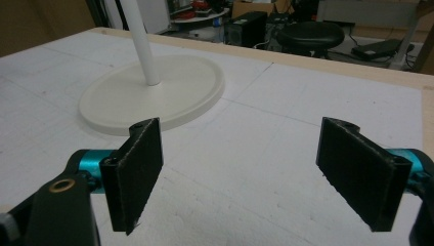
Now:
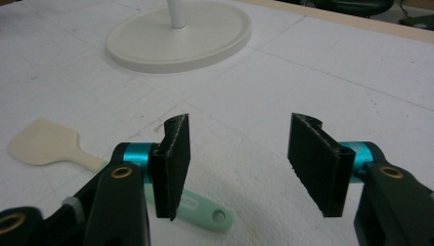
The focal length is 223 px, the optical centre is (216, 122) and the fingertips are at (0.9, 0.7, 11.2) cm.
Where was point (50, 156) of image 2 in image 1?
out of view
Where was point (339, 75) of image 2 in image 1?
[313, 121]
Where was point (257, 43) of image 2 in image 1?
[231, 94]
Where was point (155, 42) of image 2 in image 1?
[130, 102]
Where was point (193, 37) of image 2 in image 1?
[169, 94]
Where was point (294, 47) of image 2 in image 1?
[267, 96]
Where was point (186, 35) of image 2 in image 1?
[162, 92]
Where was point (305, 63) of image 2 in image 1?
[280, 111]
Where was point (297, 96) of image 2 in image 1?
[277, 149]
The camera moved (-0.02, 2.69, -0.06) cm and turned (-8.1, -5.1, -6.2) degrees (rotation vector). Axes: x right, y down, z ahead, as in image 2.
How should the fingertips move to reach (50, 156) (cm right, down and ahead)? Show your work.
Same point in image 1: out of view, so can't triangulate
Estimated depth ≈ 18.0 cm
Right of the camera = (x − centre x) × depth / focal length = (50 − 216) × 18.0 / 223 = -13.4 cm
Down from the camera = (y − centre y) × depth / focal length = (156 − 122) × 18.0 / 223 = 2.7 cm
Offset = (right, down, depth) − fingertips = (-13.4, 2.7, 18.0) − (0.9, 0.7, 11.2) = (-14.3, 2.0, 6.8) cm
Is that point where the fingertips would close? no
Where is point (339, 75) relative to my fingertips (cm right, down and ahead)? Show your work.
Same point in image 1: (313, 121)
Lens distortion: small
With the camera's turn undone = (313, 121) rotated by (8.1, 5.1, 6.2) degrees = (340, 101)
Shift in y = 101 − 75 = 26 px
Pixels from centre = 101 − 122 = -21 px
Depth = (focal length × move down − pixels from centre × move ahead) / shift = (223 × 2.69 − (-21) × (-0.06)) / 26 = (599.87 − 1.26) / 26 = 598.61 / 26 = 23.0 cm
Right of the camera = (x − centre x) × depth / focal length = (339 − 216) × 23.0 / 223 = 12.7 cm
Down from the camera = (y − centre y) × depth / focal length = (75 − 122) × 23.0 / 223 = -4.8 cm
Offset = (right, down, depth) − fingertips = (12.7, -4.8, 23.0) − (0.9, 0.7, 11.2) = (11.8, -5.5, 11.8) cm
Is that point where the fingertips would close? no
